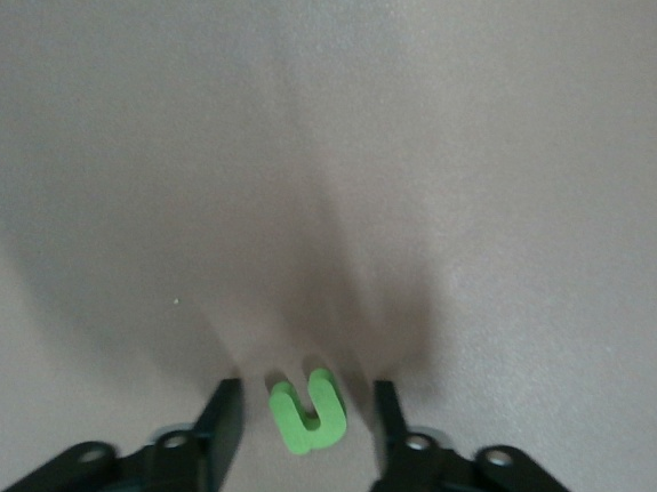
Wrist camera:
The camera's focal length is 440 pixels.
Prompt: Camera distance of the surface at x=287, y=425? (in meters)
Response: Estimated at 0.150 m.

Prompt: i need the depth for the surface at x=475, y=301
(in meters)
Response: 0.147 m.

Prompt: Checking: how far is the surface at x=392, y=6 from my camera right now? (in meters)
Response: Looks like 0.136 m.

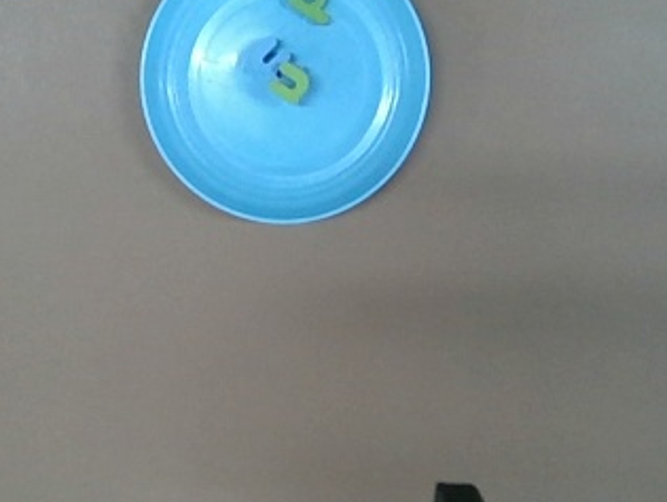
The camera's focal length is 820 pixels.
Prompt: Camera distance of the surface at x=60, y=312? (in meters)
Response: Estimated at 0.608 m.

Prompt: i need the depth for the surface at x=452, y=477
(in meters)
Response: 0.659 m.

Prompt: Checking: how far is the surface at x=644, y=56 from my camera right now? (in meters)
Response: Looks like 0.607 m.

